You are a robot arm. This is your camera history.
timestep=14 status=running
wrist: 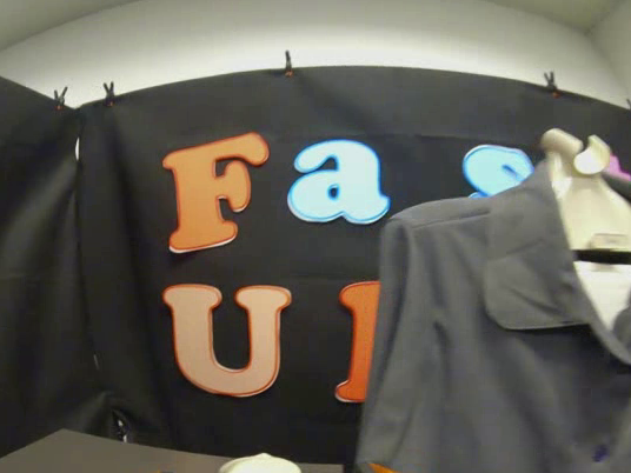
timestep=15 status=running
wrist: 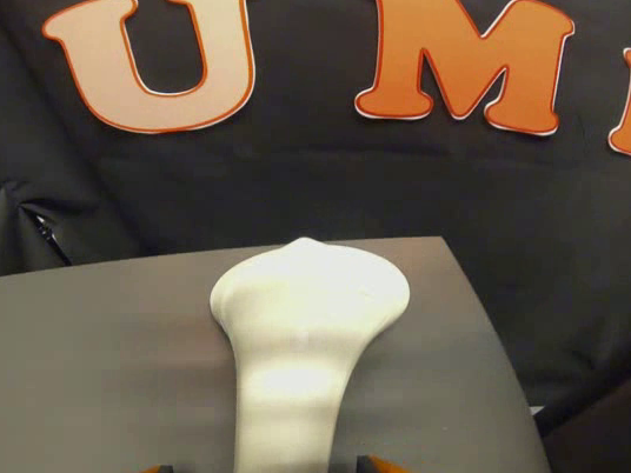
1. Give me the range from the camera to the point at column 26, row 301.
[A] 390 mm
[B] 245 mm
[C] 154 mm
[B]
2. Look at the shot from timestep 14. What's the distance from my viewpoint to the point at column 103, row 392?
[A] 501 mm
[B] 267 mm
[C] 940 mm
[C]
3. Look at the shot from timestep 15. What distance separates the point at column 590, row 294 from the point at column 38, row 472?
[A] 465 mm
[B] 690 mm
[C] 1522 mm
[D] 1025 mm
[D]
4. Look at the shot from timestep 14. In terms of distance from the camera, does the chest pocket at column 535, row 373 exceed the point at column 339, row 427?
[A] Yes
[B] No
[B]
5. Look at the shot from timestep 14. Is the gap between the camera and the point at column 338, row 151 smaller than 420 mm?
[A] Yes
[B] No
[B]
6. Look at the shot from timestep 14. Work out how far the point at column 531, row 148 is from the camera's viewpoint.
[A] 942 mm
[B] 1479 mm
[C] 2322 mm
[A]
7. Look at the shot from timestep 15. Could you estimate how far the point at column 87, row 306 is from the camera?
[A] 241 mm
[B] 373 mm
[A]
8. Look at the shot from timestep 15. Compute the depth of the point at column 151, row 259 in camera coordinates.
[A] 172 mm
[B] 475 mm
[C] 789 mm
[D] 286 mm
[D]
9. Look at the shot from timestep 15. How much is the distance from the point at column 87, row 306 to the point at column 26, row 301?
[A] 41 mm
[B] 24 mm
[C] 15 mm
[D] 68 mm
[D]
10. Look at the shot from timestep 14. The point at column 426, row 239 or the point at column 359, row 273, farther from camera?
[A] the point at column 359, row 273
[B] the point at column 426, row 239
[A]
